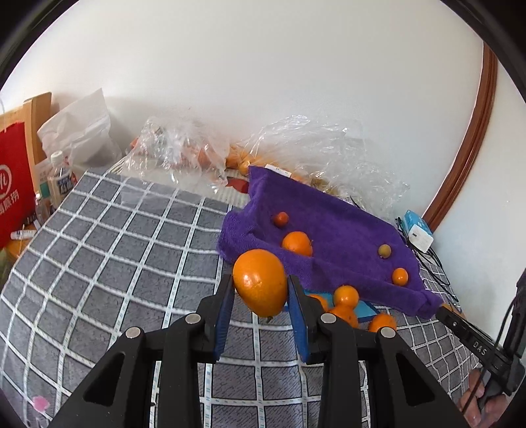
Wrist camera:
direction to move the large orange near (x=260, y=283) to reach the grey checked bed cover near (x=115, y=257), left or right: left
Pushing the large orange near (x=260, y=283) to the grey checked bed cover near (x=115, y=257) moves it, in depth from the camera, farther
